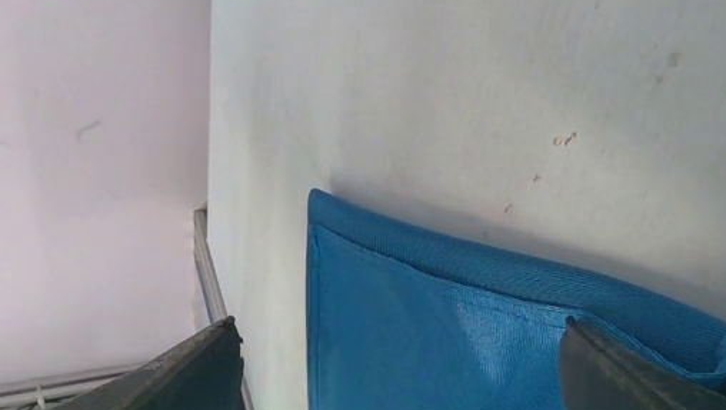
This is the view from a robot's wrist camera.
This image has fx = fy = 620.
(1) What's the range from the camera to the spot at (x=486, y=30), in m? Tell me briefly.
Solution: Roughly 0.178 m from the viewpoint.
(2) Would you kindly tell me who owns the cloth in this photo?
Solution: I'm afraid the photo can't tell me who owns it.
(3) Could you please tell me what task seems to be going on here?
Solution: The gripper seems to be handling or getting ready to handle a piece of blue fabric on a pale surface.
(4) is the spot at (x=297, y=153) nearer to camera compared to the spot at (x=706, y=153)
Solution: no
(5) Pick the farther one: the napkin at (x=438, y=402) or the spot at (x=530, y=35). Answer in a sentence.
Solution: The farther one is the napkin at (x=438, y=402).
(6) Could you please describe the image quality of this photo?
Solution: Somewhat soft and slightly grainy.
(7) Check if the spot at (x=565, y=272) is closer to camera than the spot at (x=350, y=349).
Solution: yes
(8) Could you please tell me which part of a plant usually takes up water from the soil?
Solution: The roots.
